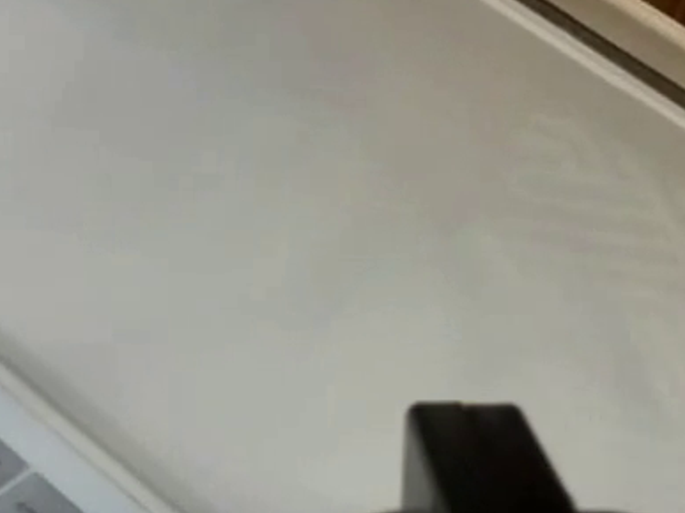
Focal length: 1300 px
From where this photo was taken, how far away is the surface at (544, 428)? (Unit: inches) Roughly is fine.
around 16 in

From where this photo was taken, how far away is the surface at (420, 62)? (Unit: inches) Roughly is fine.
around 24 in

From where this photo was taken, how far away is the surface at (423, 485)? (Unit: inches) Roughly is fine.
around 6 in

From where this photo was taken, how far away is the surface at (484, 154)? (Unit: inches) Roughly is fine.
around 22 in

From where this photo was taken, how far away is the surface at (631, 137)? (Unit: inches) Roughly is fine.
around 26 in

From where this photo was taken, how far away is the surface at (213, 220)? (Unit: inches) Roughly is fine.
around 16 in

